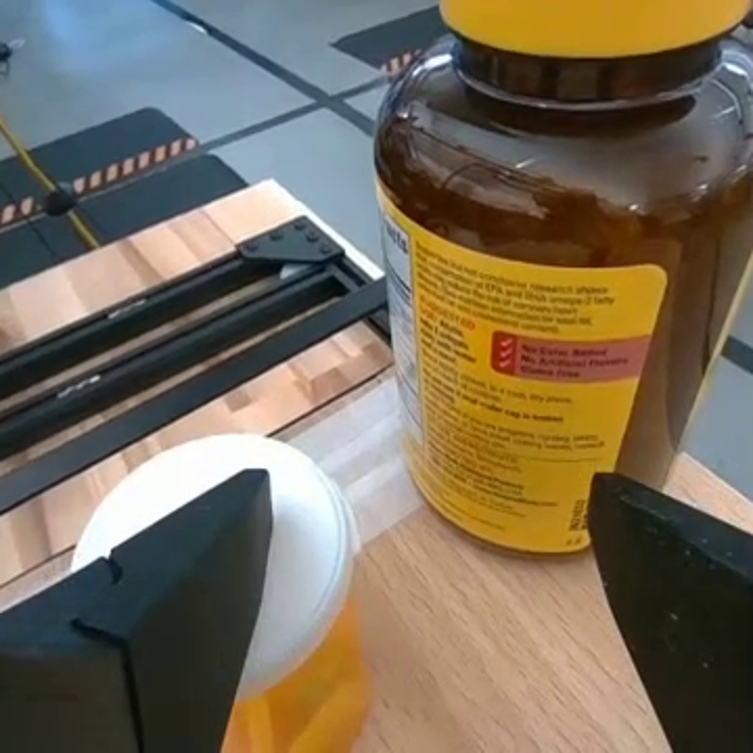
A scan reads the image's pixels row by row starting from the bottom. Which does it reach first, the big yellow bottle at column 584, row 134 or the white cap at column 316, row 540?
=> The white cap.
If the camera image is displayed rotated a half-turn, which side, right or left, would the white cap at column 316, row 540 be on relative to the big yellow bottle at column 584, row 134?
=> Right.
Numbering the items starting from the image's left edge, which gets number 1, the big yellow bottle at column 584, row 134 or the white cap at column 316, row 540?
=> The white cap.
